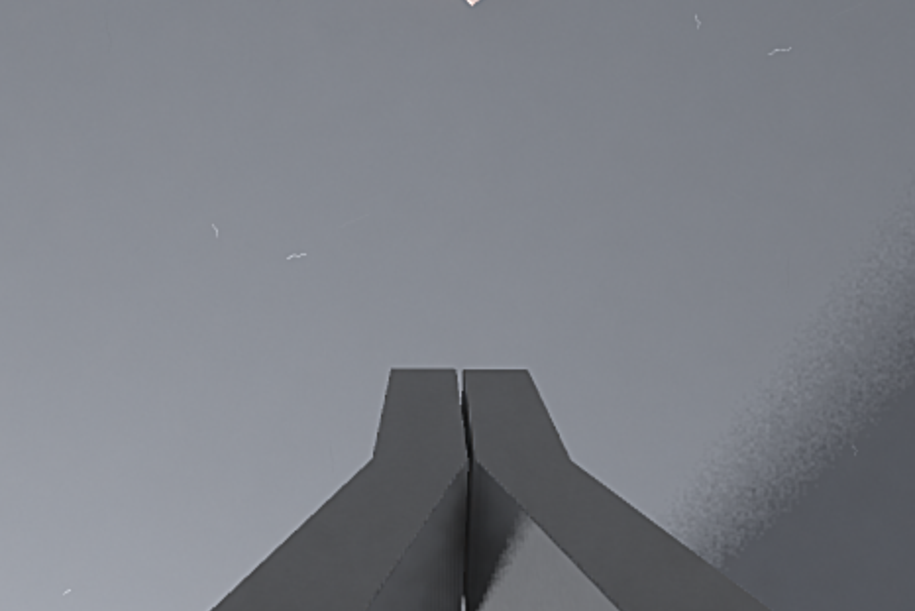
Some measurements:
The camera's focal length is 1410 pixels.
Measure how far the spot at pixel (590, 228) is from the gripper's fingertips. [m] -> My estimate: 0.311 meters.
